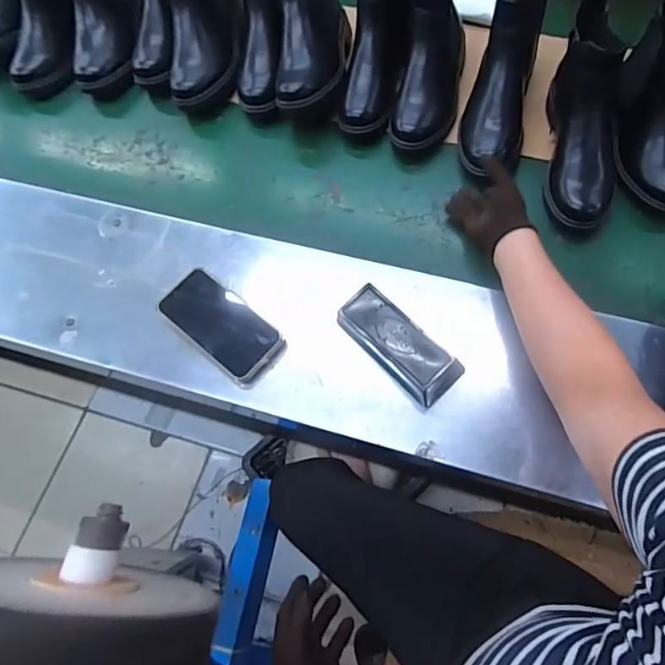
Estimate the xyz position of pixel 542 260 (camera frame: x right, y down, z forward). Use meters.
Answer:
(0.233, -0.078, 0.501)

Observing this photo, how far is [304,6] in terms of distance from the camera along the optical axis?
73.1cm

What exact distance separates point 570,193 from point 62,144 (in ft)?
2.628

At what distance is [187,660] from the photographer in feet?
1.578

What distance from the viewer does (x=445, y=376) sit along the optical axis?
53.1cm

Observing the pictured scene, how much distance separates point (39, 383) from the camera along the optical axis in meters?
1.577

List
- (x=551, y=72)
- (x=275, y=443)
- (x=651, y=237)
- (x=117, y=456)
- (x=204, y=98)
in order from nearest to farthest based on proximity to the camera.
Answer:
1. (x=651, y=237)
2. (x=551, y=72)
3. (x=204, y=98)
4. (x=275, y=443)
5. (x=117, y=456)

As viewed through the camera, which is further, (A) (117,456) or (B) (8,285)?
(A) (117,456)

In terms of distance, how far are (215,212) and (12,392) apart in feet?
4.213

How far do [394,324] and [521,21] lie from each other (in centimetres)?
43.8

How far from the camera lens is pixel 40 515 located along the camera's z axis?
1.383 meters

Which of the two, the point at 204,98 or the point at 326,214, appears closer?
the point at 326,214

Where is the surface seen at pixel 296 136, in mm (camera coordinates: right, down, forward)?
(-51, -313, 794)

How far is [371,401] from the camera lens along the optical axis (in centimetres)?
57.5

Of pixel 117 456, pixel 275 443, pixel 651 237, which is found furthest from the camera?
pixel 117 456

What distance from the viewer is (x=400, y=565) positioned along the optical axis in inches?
22.20

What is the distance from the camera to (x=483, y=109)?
66.3 centimetres

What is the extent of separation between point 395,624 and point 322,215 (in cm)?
54.7

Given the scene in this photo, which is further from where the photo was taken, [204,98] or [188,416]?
[188,416]

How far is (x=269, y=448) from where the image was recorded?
1105 mm

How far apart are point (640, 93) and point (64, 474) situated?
1558 millimetres

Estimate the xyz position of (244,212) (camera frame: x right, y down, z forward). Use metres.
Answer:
(-0.123, -0.176, 0.741)

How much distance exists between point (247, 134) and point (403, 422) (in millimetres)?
544
